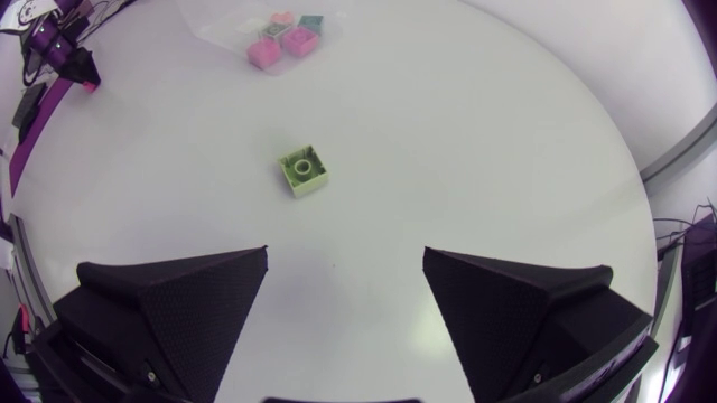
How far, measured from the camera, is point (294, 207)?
213 mm

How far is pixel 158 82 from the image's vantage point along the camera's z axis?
0.888 ft

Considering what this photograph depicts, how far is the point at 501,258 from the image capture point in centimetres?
20.5

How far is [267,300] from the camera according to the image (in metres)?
0.181

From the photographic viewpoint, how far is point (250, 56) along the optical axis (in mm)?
269

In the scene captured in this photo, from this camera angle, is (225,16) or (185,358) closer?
(185,358)

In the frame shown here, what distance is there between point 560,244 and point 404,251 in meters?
0.197

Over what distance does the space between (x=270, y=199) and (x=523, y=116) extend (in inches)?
13.16

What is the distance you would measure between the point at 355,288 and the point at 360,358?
0.059m

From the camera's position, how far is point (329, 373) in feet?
0.527

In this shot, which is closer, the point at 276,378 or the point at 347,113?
the point at 276,378

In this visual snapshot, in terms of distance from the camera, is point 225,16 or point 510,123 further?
point 225,16

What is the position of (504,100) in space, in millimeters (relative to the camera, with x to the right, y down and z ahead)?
(216, -122, 289)

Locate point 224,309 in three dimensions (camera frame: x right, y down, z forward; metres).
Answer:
(-0.039, 0.038, 0.067)

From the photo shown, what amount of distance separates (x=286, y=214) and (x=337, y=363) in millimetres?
131

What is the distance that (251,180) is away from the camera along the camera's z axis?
0.723ft

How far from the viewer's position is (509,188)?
23.5 centimetres

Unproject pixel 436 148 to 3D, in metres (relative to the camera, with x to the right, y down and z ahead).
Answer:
(0.089, -0.041, 0.247)

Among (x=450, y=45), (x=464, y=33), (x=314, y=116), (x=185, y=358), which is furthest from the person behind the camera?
(x=464, y=33)

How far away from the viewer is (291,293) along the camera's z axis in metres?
0.185

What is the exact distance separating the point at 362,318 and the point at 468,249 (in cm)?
11.1

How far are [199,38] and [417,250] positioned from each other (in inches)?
17.18

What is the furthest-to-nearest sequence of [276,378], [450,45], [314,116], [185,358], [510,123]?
1. [450,45]
2. [510,123]
3. [314,116]
4. [276,378]
5. [185,358]
